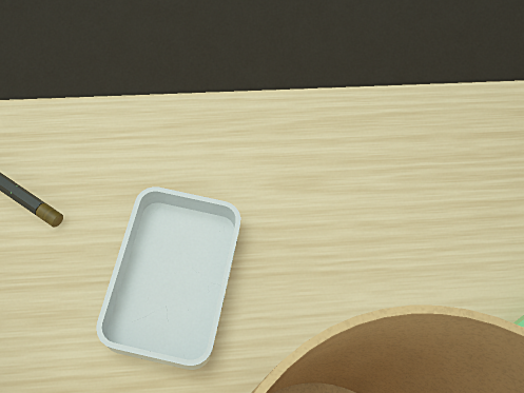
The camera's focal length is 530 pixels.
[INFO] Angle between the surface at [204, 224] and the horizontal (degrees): 0
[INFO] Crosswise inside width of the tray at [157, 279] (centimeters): 5.7
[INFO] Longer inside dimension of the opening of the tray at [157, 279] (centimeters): 9.0
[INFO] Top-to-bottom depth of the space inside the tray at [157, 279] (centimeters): 1.7
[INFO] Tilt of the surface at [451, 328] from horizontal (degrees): 90
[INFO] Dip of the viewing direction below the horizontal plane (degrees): 65
